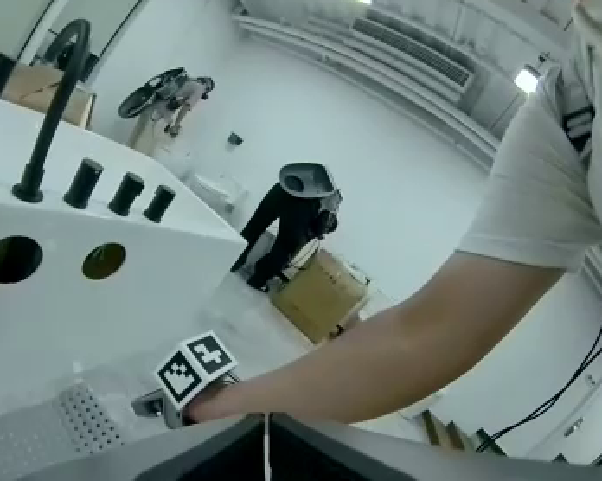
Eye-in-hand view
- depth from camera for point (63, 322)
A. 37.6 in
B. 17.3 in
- B
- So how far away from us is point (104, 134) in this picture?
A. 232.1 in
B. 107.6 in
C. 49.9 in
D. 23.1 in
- B
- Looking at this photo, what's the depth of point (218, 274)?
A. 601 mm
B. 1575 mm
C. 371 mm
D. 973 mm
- D
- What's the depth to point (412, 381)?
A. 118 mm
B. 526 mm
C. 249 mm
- C
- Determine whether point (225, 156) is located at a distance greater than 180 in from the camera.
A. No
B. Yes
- A
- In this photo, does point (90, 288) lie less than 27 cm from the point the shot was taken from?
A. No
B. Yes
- A
